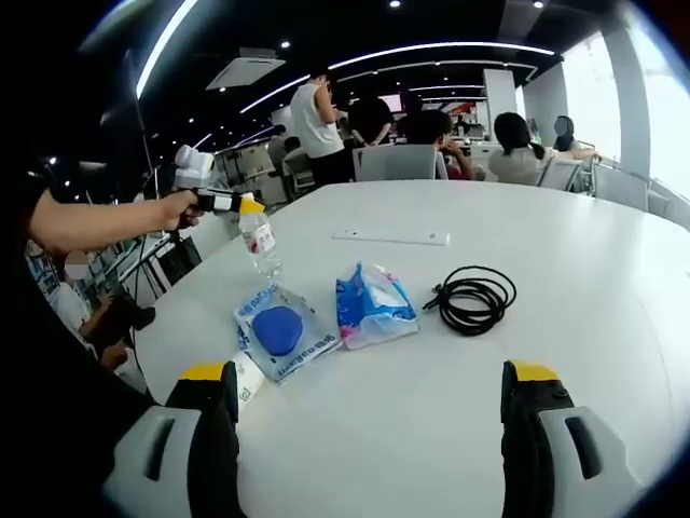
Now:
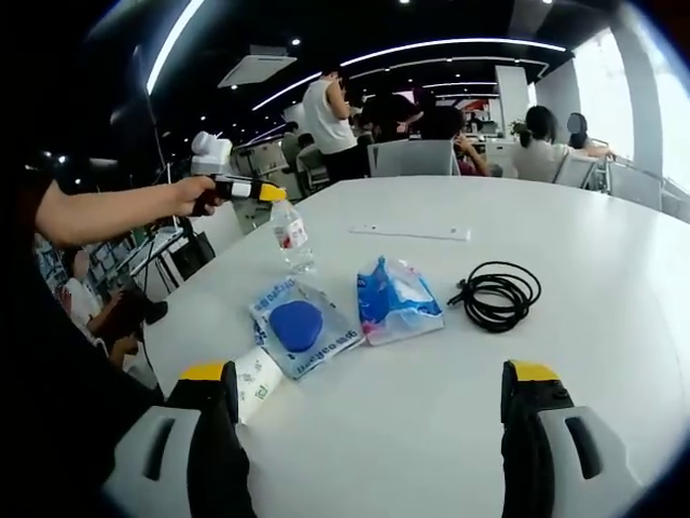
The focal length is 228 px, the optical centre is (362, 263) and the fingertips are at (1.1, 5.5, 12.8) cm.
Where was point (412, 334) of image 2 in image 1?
[387, 338]
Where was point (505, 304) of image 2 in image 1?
[480, 308]
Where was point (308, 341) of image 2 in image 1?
[289, 345]
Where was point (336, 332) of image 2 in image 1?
[315, 337]
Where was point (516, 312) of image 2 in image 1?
[492, 315]
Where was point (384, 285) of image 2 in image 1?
[361, 291]
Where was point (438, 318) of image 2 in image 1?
[412, 323]
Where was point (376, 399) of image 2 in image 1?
[353, 401]
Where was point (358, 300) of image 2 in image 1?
[337, 305]
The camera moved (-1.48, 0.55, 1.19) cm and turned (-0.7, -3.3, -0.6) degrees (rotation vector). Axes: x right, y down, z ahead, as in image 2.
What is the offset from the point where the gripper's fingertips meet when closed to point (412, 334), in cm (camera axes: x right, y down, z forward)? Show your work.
Match in image 1: (387, 338)
Lens distortion: small
Corrected for the turn = (387, 338) rotated by (0.7, 3.3, 0.6) degrees = (399, 336)
Disparity in x = 399 − 412 = -13 px
Pixels from centre = 399 − 362 = 37 px
Depth = (focal length × move right − pixels from centre × move ahead) / disparity = (228 × (-1.48) − 37 × 1.19) / (-13) = (-337.44 − 44.03) / (-13) = -381.47 / (-13) = 29.3 cm
Right of the camera ≈ 6.8 cm
Down from the camera ≈ 9.6 cm
Offset = (right, down, depth) − fingertips = (6.8, 9.6, 29.3) − (1.1, 5.5, 12.8) = (5.7, 4.1, 16.5) cm
Between the fingers? no
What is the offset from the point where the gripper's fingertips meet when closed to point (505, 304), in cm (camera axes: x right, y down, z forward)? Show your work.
Match in image 1: (480, 308)
Lens distortion: too large to triangulate
Depth ≈ 29.1 cm
Right of the camera ≈ 21.5 cm
Down from the camera ≈ 6.3 cm
Offset = (right, down, depth) − fingertips = (21.5, 6.3, 29.1) − (1.1, 5.5, 12.8) = (20.4, 0.8, 16.3) cm
Between the fingers? no
